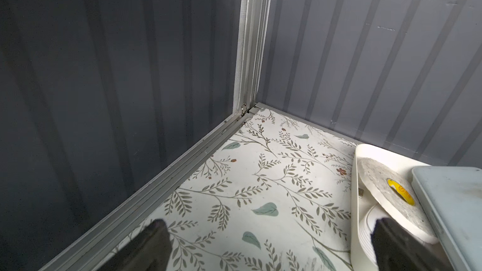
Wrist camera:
> Is the tape roll near x=390, y=189 still farther away than 0.079 m along the line the tool tip is pointing? Return a boolean.
true
> Which way is the tape roll near x=390, y=189 from the gripper, left or right?
right
